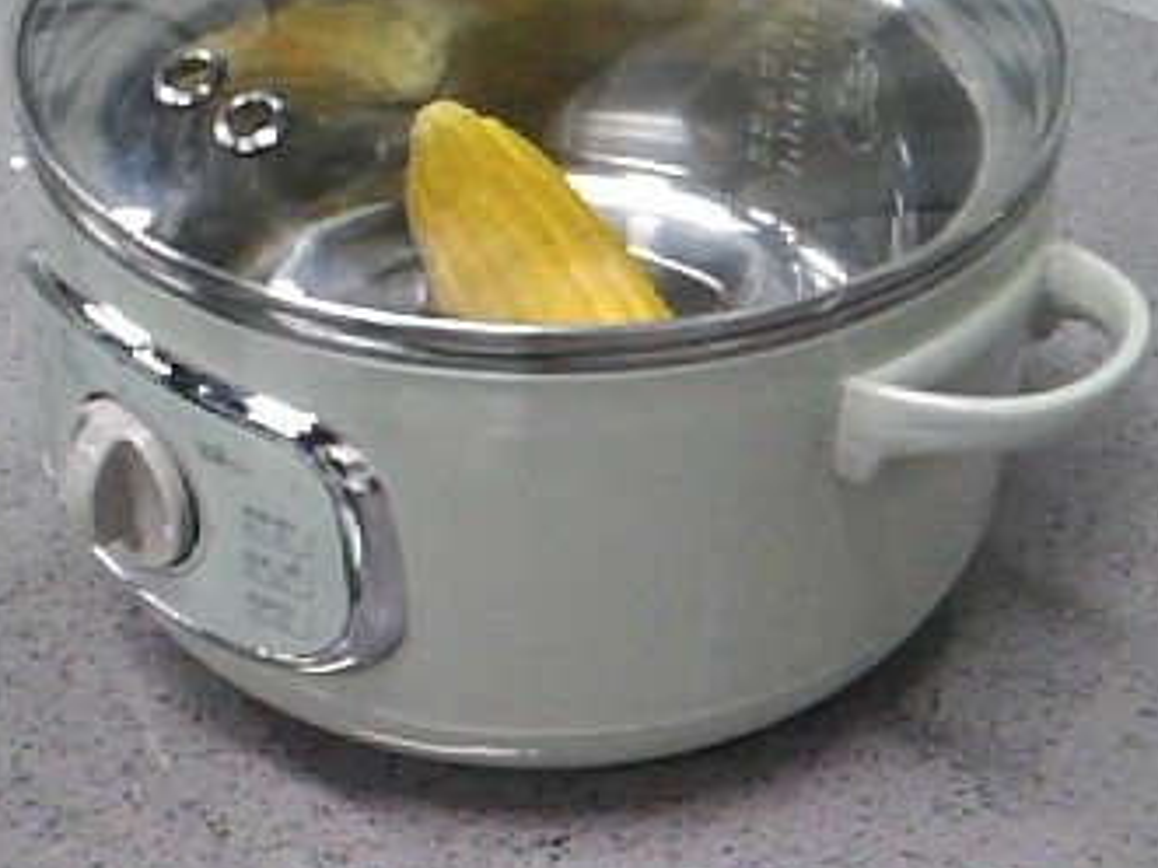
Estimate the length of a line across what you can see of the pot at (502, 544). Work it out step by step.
Real size ≈ 23.4 cm
Edges: (37, 328), (1138, 295)
Apparent size = √((1138 − 37)² + (328 − 295)²) = 1101 px
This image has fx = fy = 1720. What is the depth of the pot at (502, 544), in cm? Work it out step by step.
Depth = focal length × real size ÷ apparent size = 1720 × 23.4 ÷ 1101 = 36.6 cm
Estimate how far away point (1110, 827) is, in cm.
41.6
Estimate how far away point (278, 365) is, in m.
0.34
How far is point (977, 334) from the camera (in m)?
0.35
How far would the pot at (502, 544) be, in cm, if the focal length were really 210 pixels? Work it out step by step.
Depth = focal length × real size ÷ apparent size = 210 × 23.4 ÷ 1101 = 4.5 cm
